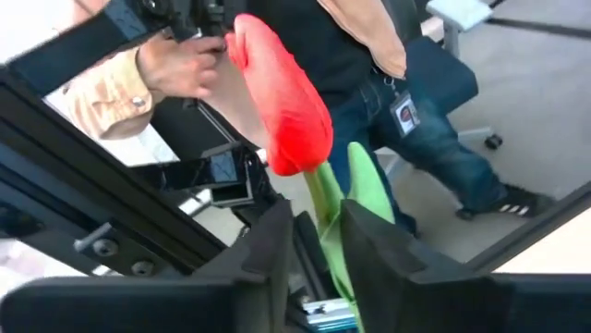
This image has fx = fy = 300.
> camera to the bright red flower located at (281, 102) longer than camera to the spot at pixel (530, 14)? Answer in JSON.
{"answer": false}
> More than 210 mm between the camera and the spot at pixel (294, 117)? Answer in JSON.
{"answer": false}
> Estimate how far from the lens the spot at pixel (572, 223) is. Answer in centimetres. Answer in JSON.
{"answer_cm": 29}
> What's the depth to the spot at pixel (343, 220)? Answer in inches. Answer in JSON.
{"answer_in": 4}
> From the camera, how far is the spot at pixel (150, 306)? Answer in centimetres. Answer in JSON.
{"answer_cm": 3}
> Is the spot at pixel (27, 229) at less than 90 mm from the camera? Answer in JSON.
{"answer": false}
